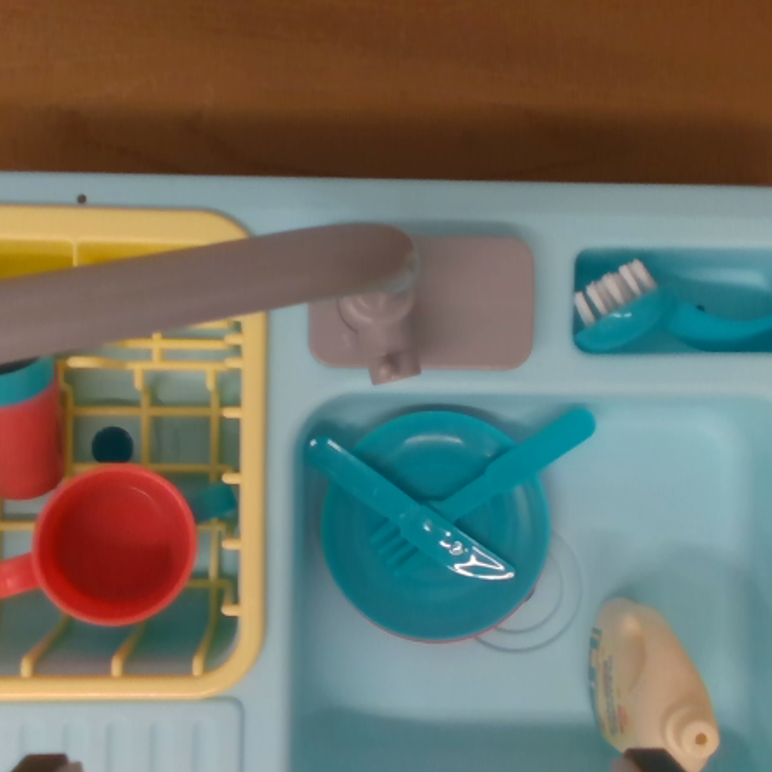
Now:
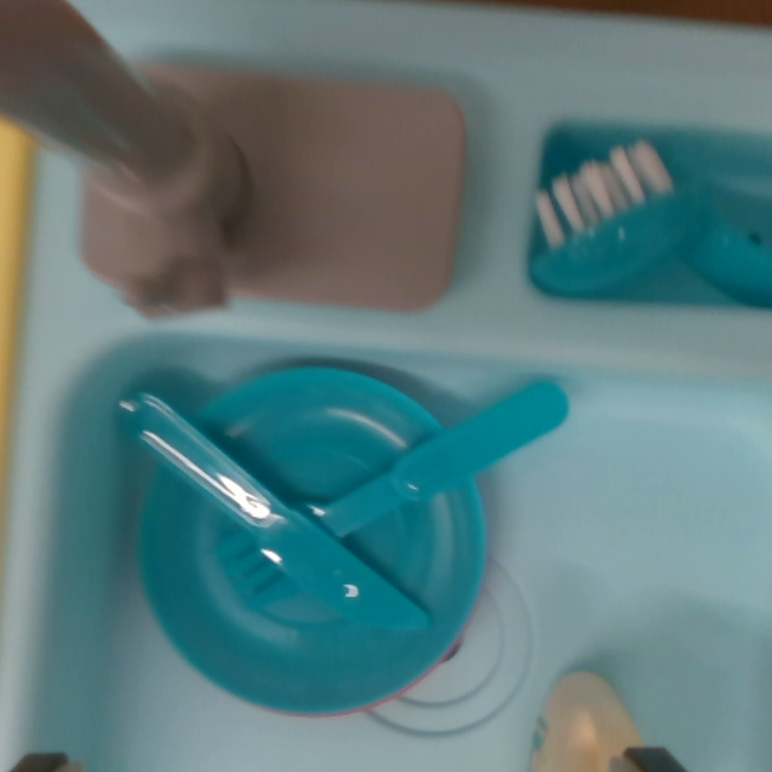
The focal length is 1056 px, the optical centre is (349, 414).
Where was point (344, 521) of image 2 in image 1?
[455, 510]
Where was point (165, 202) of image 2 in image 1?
[395, 318]
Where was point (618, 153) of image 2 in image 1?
[623, 268]
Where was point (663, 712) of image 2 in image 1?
[671, 621]
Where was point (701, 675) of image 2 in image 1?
[693, 594]
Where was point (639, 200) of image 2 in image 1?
[638, 294]
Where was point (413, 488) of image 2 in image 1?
[500, 484]
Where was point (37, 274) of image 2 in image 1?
[277, 365]
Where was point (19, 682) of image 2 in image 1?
[280, 620]
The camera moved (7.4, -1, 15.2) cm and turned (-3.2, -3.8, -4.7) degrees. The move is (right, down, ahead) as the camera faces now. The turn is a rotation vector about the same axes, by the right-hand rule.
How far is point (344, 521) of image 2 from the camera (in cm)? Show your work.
In image 1: (455, 510)
Lens distortion: small
Corrected for the turn = (455, 510) rotated by (3.2, 3.8, 4.7) degrees = (520, 463)
Shift in x = 520 - 344 = 176 px
Pixels from centre = 520 - 349 = 171 px
Depth = (focal length * move right - pixels from centre * move ahead) / shift = (1056 * 7.4 - 171 * 15.2) / 176 = (7814.4 - 2599.2) / 176 = 5215.2 / 176 = 29.6 cm
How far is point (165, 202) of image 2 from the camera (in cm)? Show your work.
In image 1: (395, 318)
Lens distortion: small
Corrected for the turn = (395, 318) rotated by (3.2, 3.8, 4.7) degrees = (476, 265)
Shift in x = 476 - 165 = 311 px
Pixels from centre = 476 - 349 = 127 px
Depth = (focal length * move right - pixels from centre * move ahead) / shift = (1056 * 7.4 - 127 * 15.2) / 311 = (7814.4 - 1930.4) / 311 = 5884 / 311 = 18.9 cm
